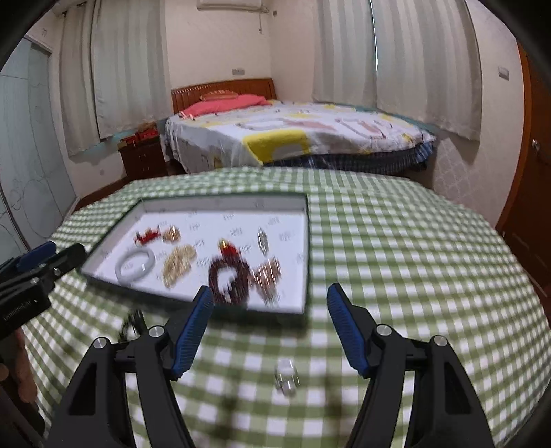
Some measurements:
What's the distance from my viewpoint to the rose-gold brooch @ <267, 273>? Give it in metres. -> 0.218 m.
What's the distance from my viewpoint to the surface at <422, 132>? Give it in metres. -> 1.012 m.
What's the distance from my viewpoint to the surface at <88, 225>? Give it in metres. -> 0.389 m.
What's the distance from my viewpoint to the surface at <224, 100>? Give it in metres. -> 1.851 m.
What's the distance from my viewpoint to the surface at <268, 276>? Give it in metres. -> 0.214 m.
